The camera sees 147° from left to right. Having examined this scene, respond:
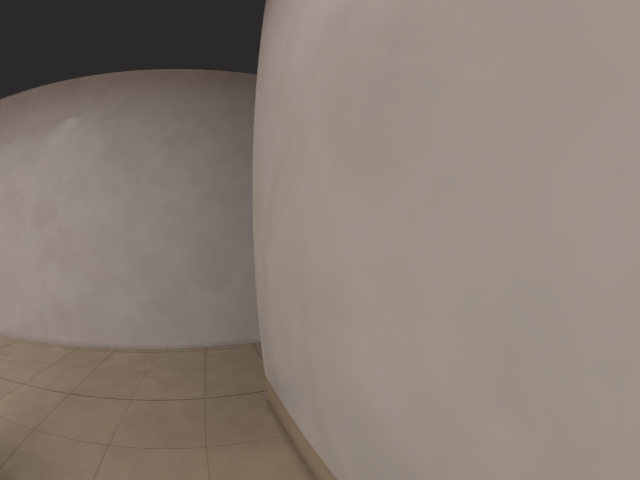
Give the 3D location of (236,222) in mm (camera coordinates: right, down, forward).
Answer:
(-786, -165, 2255)

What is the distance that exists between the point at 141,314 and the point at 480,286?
8.022ft

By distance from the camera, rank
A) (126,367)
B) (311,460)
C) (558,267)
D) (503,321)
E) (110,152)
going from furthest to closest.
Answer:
(110,152) > (126,367) > (311,460) > (503,321) > (558,267)

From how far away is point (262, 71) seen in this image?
115.4 centimetres

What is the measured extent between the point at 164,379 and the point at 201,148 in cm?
205.3

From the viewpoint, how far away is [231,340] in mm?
2101

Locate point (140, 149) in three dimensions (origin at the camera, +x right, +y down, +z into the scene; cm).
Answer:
(-176.4, -88.9, 189.7)

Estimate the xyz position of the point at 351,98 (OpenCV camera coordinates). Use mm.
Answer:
(53, -238, 371)

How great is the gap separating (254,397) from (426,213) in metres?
1.35

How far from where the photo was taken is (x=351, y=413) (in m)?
0.39

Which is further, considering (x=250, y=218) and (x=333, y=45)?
(x=250, y=218)

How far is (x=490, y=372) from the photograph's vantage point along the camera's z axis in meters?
0.17

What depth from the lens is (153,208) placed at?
1.93 meters

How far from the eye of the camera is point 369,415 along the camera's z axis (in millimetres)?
334

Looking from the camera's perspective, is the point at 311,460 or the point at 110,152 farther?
the point at 110,152

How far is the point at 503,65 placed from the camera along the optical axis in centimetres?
13.9

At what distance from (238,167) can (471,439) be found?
8.302 ft

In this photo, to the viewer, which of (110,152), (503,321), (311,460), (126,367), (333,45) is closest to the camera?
(503,321)

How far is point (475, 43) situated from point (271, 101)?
90.6 cm

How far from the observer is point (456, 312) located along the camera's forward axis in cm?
21.1

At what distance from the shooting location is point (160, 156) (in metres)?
1.99

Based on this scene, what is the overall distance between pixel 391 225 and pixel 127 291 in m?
2.37

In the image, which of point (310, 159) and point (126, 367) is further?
point (126, 367)
